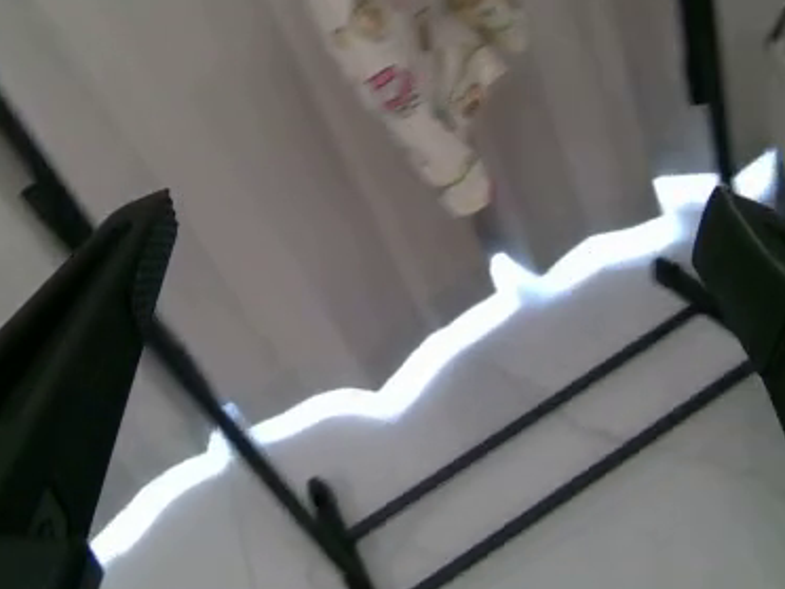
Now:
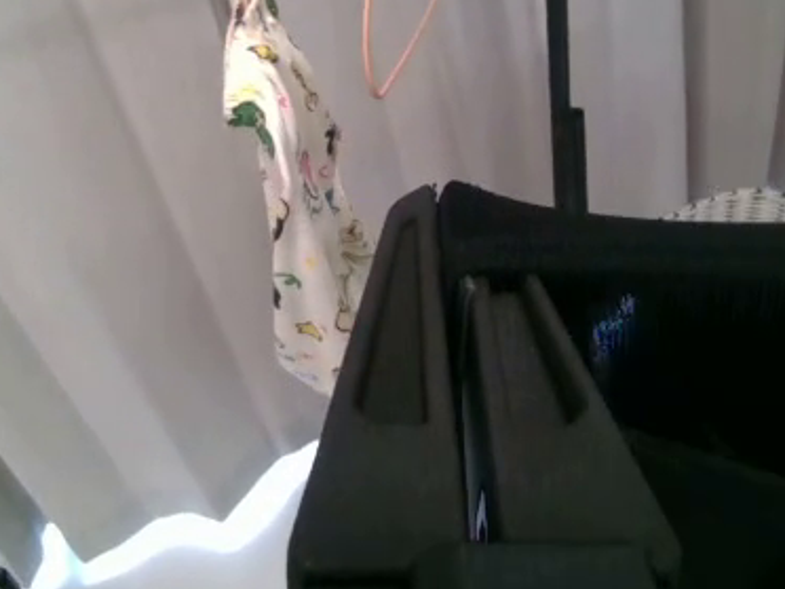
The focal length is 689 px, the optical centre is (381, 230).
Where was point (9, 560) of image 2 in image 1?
[185, 425]
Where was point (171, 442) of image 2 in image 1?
[323, 305]
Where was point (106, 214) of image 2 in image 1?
[243, 76]
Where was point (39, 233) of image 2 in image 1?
[186, 98]
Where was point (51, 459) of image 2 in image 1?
[217, 328]
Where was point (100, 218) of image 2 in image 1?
[238, 80]
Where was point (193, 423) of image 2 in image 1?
[341, 287]
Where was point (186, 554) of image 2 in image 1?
[347, 424]
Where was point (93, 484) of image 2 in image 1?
[256, 354]
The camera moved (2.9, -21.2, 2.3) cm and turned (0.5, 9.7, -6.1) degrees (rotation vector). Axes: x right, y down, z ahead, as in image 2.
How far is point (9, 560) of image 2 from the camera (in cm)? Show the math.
Same point in image 1: (185, 425)
Lens distortion: small
With the camera's turn undone = (185, 425) rotated by (-0.5, -9.7, 6.1) degrees = (29, 415)
Disparity in y = 415 - 560 = -145 px
Pixels from centre = 415 - 230 = 185 px
Depth = (focal length · move down - pixels from centre · move ahead) / disparity = (689 · (-21.2) - 185 · 2.3) / (-145) = (-14606.8 - 425.5) / (-145) = -15032.3 / (-145) = 103.7 cm
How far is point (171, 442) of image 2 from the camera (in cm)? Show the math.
Same point in image 1: (323, 305)
Lens distortion: small
With the camera's turn undone = (323, 305) rotated by (-0.5, -9.7, 6.1) degrees = (194, 300)
Disparity in y = 300 - 442 = -142 px
Pixels from centre = 300 - 230 = 70 px
Depth = (focal length · move down - pixels from centre · move ahead) / disparity = (689 · (-21.2) - 70 · 2.3) / (-142) = (-14606.8 - 161) / (-142) = -14767.8 / (-142) = 104.0 cm
